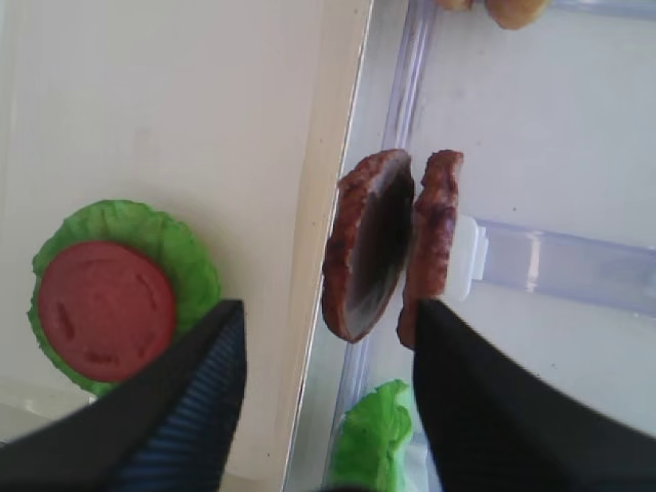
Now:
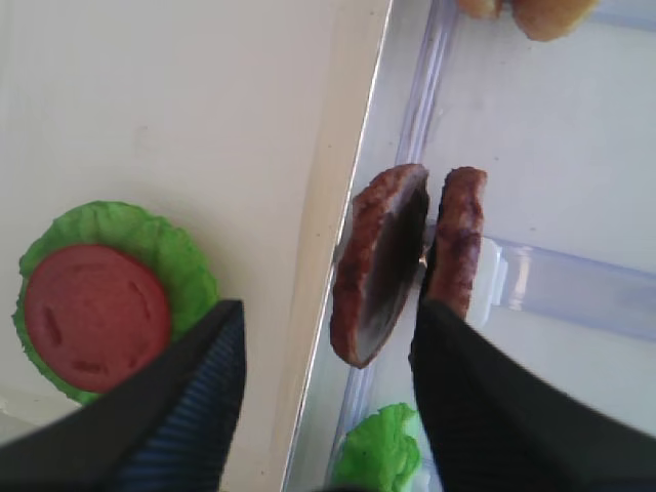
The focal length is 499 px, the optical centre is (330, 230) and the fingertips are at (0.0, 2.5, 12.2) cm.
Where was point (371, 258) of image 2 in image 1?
[356, 235]
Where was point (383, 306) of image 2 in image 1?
[374, 286]
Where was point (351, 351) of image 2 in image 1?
[341, 324]
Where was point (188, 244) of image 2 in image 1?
[189, 237]
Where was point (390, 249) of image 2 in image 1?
[375, 228]
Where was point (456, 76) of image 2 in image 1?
[438, 67]
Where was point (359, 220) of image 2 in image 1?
[343, 201]
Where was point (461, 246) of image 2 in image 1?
[437, 219]
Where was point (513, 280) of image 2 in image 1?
[496, 259]
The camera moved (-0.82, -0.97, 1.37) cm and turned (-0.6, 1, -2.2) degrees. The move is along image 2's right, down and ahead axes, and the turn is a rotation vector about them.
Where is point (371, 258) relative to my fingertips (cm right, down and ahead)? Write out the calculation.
Same point in image 1: (356, 235)
Lens distortion: small
Corrected for the turn = (356, 235) rotated by (0.6, -1, 2.2) degrees = (347, 231)
Disparity in y = 231 − 258 = -27 px
Pixels from centre = 231 − 230 = 1 px
Depth = (focal length × move down − pixels from centre × move ahead) / disparity = (499 × (-0.97) − 1 × 1.37) / (-27) = (-484.03 − 1.37) / (-27) = -485.4 / (-27) = 18.0 cm
Right of the camera = (x − centre x) × depth / focal length = (371 − 330) × 18.0 / 499 = 1.5 cm
Down from the camera = (y − centre y) × depth / focal length = (258 − 230) × 18.0 / 499 = 1.0 cm
From the fingertips = (right, down, depth) − fingertips = (1.5, 1.0, 18.0) − (0.0, 2.5, 12.2) = (1.5, -1.5, 5.8) cm
Between the fingers? no
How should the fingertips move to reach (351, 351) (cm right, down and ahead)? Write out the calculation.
Same point in image 1: (341, 324)
Lens distortion: small
Corrected for the turn = (341, 324) rotated by (0.6, -1, 2.2) degrees = (329, 319)
Disparity in y = 319 − 351 = -32 px
Pixels from centre = 319 − 230 = 89 px
Depth = (focal length × move down − pixels from centre × move ahead) / disparity = (499 × (-0.97) − 89 × 1.37) / (-32) = (-484.03 − 121.93) / (-32) = -605.96 / (-32) = 18.9 cm
Right of the camera = (x − centre x) × depth / focal length = (351 − 330) × 18.9 / 499 = 0.8 cm
Down from the camera = (y − centre y) × depth / focal length = (351 − 230) × 18.9 / 499 = 4.6 cm
From the fingertips = (right, down, depth) − fingertips = (0.8, 4.6, 18.9) − (0.0, 2.5, 12.2) = (0.8, 2.1, 6.7) cm
Between the fingers? no
